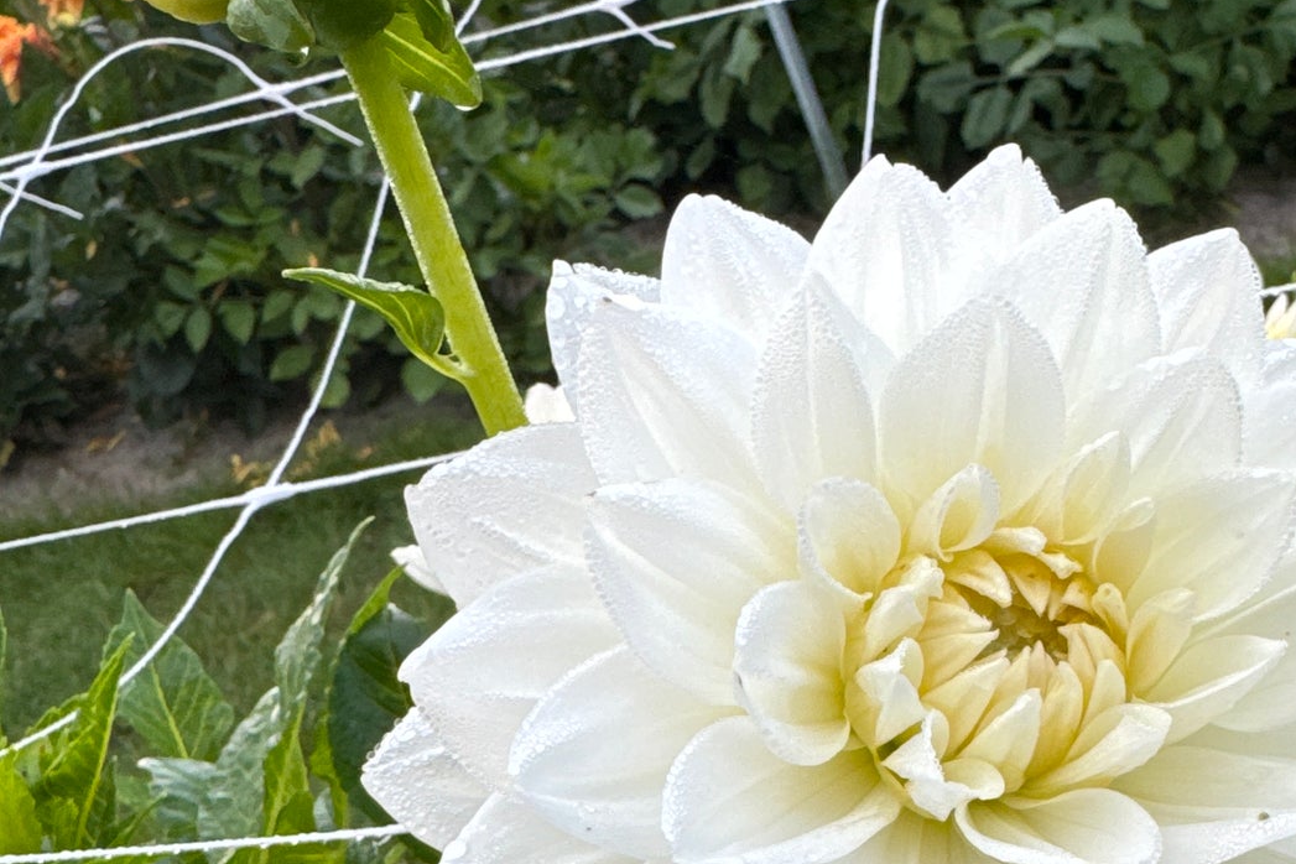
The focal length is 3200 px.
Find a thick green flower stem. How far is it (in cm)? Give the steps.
Pixel: (432, 238)
Edge pixels: (365, 42), (504, 428)
Span in the image = sqrt((504 - 365)^2 + (428 - 42)^2) = 410 px
Physical span: about 6.6 cm
Depth = focal length * physical span / span in the image = 3200 * 6.6 / 410 = 51.5 cm
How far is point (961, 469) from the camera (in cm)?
46.3
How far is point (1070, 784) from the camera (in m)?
0.461
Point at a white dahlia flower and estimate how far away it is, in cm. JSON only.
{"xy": [941, 714], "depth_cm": 45.5}
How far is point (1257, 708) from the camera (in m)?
0.461
